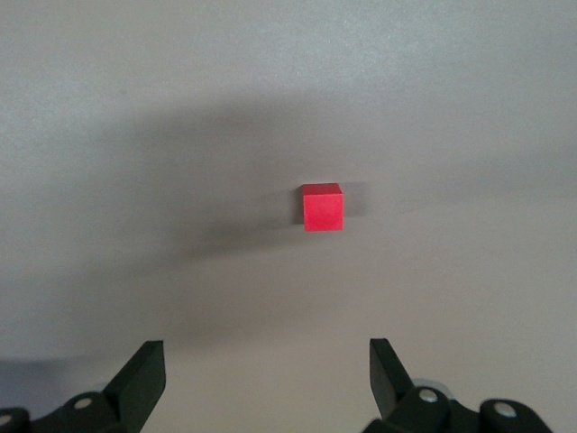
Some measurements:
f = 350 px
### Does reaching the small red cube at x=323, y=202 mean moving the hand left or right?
right

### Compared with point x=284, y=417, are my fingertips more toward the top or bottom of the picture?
top

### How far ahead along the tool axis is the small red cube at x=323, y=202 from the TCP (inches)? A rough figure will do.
6

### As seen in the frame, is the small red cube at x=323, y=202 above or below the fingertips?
above

